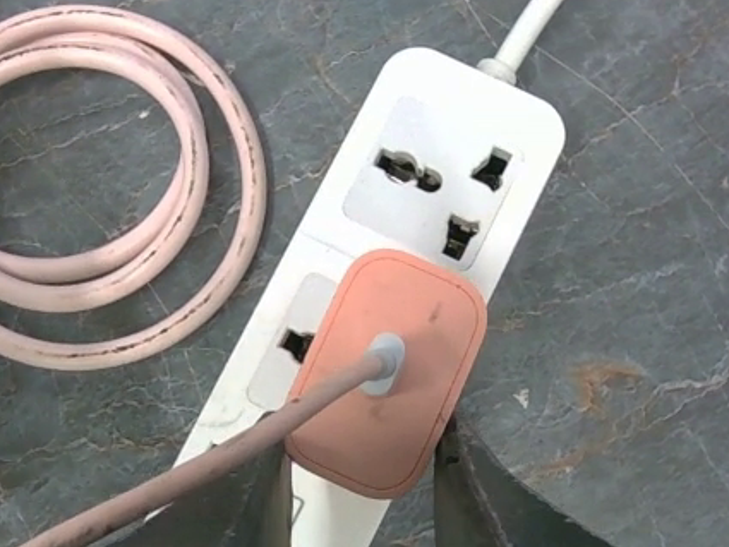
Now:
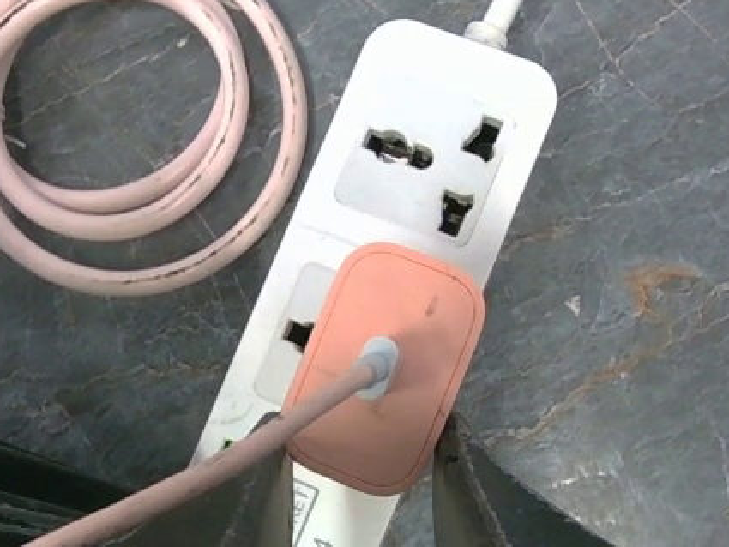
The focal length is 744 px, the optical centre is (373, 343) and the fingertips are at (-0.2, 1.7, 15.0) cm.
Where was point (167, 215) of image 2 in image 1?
[119, 288]
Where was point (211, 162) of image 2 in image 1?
[167, 237]
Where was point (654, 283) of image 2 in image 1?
[600, 380]
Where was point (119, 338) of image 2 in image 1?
[60, 410]
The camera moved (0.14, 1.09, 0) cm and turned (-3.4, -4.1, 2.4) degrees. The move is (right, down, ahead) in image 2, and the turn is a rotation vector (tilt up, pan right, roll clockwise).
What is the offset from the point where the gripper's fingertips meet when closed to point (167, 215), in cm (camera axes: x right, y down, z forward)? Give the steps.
In image 1: (119, 288)
Lens distortion: small
With the camera's turn undone = (119, 288) rotated by (3.4, 4.1, -2.4) degrees = (173, 254)
Parallax in y = 254 - 215 = 39 px
Pixels from centre = 254 - 343 = -89 px
Depth = (focal length * move down - pixels from centre * move ahead) / parallax = (744 * 1.09 - (-89) * 0) / 39 = (810.96 - 0) / 39 = 810.96 / 39 = 20.8 cm
Right of the camera = (x - centre x) * depth / focal length = (167 - 373) * 20.8 / 744 = -5.8 cm
Down from the camera = (y - centre y) * depth / focal length = (215 - 343) * 20.8 / 744 = -3.6 cm
Offset = (right, down, depth) - fingertips = (-5.8, -3.6, 20.8) - (-0.2, 1.7, 15.0) = (-5.6, -5.3, 5.8) cm
Between the fingers? no
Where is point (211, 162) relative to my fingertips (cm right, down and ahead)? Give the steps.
In image 1: (167, 237)
Lens distortion: small
With the camera's turn undone = (167, 237) rotated by (3.4, 4.1, -2.4) degrees = (216, 201)
Parallax in y = 201 - 162 = 39 px
Pixels from centre = 201 - 343 = -142 px
Depth = (focal length * move down - pixels from centre * move ahead) / parallax = (744 * 1.09 - (-142) * 0) / 39 = (810.96 - 0) / 39 = 810.96 / 39 = 20.8 cm
Right of the camera = (x - centre x) * depth / focal length = (211 - 373) * 20.8 / 744 = -4.5 cm
Down from the camera = (y - centre y) * depth / focal length = (162 - 343) * 20.8 / 744 = -5.1 cm
Offset = (right, down, depth) - fingertips = (-4.5, -5.1, 20.8) - (-0.2, 1.7, 15.0) = (-4.3, -6.8, 5.8) cm
Between the fingers? no
